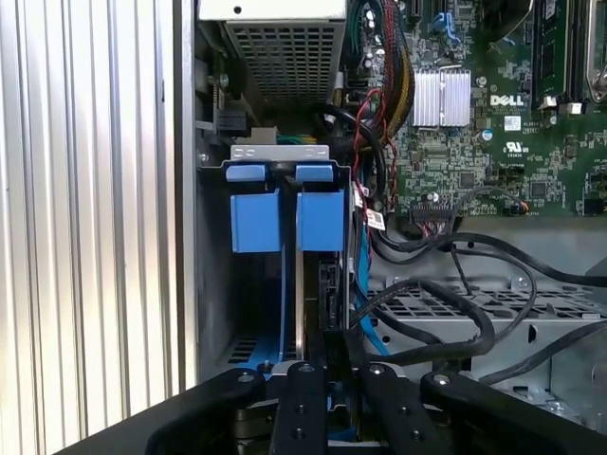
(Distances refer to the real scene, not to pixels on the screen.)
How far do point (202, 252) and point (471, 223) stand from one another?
23.3cm

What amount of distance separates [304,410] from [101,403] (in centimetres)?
32.0

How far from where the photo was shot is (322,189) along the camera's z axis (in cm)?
17.1

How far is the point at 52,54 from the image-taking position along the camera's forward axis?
317mm

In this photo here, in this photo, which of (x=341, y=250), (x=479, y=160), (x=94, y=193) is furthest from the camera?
(x=94, y=193)

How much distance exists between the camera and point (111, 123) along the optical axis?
0.320 metres

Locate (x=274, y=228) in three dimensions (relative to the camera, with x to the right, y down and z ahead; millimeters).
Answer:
(-13, -2, 169)

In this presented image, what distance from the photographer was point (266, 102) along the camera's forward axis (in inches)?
10.61

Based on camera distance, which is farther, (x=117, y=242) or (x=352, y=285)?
(x=117, y=242)

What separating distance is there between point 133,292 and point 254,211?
21.0 centimetres

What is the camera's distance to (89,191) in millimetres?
321

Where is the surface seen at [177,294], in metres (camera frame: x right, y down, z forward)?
(-0.054, 0.027, 0.161)

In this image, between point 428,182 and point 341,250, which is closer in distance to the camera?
point 341,250

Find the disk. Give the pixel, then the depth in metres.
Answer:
(301, 285), 0.176 metres

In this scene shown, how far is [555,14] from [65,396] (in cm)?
50.1

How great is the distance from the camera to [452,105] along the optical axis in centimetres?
29.2

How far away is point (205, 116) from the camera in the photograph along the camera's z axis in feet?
0.575

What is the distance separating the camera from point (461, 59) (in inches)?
11.59
